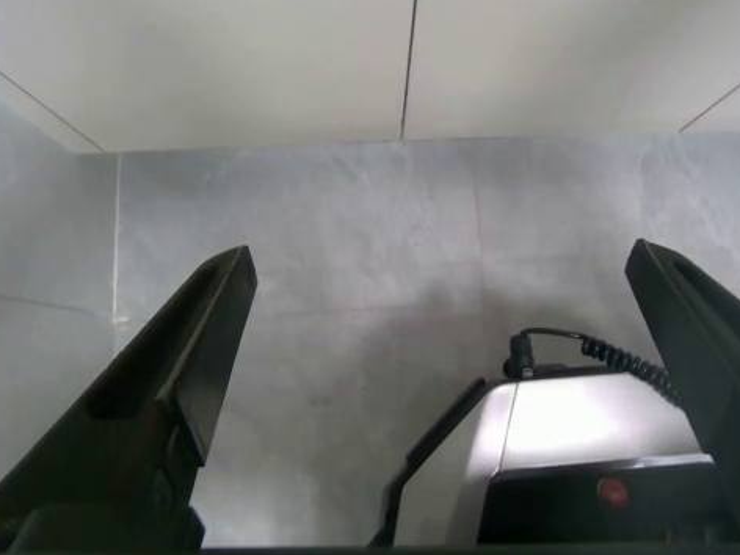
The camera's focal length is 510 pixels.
Pixel (36, 315) has a depth from the camera of 62 centimetres.
The depth at pixel (554, 533) is 50 centimetres.
From the lens, pixel (613, 262) is about 79 centimetres away.
